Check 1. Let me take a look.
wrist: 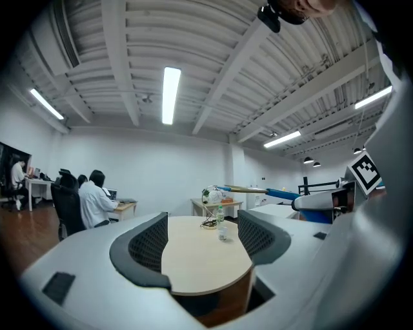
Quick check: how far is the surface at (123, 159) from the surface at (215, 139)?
My estimate is 9.3 feet.

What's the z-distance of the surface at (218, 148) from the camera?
The surface at (218, 148) sits about 10.9 feet away.

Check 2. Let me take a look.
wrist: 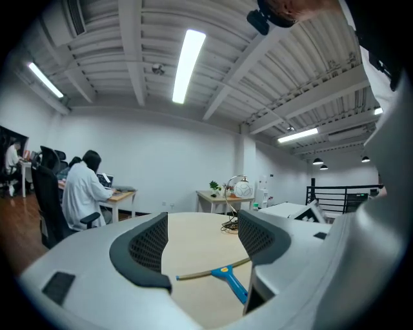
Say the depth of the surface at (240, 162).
Looks like 9.7 feet.

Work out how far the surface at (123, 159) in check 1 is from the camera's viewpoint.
7.0 feet, roughly.

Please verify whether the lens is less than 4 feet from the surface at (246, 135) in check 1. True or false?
false

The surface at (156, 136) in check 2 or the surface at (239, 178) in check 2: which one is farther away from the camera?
That's the surface at (239, 178) in check 2.

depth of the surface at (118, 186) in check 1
It's about 6.5 feet away.

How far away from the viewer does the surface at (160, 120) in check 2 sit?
Looks like 7.3 feet.

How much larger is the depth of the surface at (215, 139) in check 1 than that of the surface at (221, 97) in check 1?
Estimated 4.5 feet.

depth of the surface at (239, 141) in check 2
About 10.2 feet from the camera.

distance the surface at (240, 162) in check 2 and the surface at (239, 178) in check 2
I'd say 1.7 feet.

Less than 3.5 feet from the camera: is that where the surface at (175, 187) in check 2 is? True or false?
false

